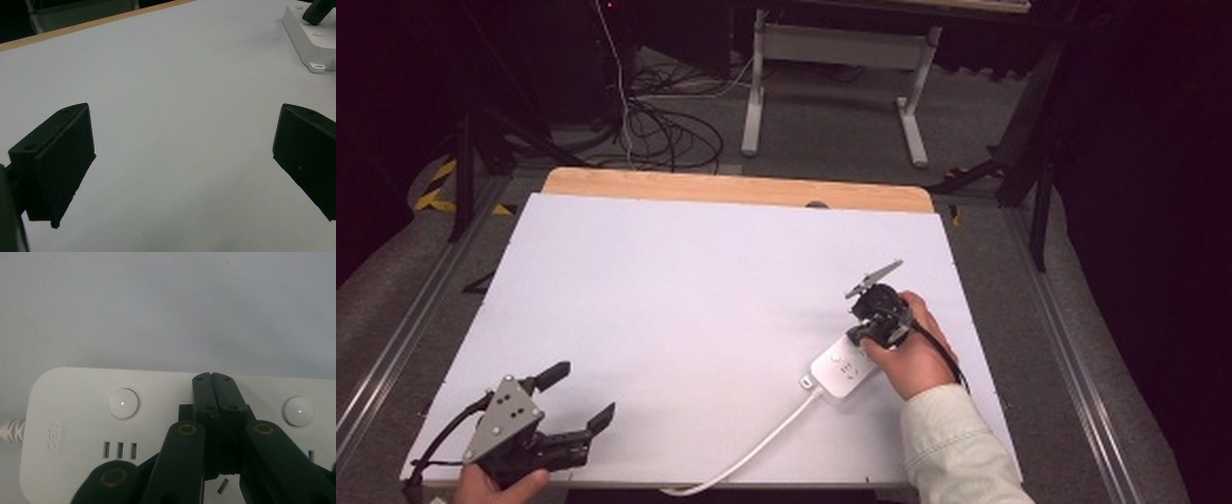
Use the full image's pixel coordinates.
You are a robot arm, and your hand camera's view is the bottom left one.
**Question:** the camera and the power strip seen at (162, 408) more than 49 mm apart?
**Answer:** yes

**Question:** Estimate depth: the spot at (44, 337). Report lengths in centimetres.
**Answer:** 15 cm

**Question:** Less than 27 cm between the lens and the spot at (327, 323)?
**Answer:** yes

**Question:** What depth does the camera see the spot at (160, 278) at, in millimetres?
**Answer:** 151 mm

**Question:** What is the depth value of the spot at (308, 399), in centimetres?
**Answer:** 10 cm

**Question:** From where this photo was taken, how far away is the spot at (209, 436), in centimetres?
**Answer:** 7 cm

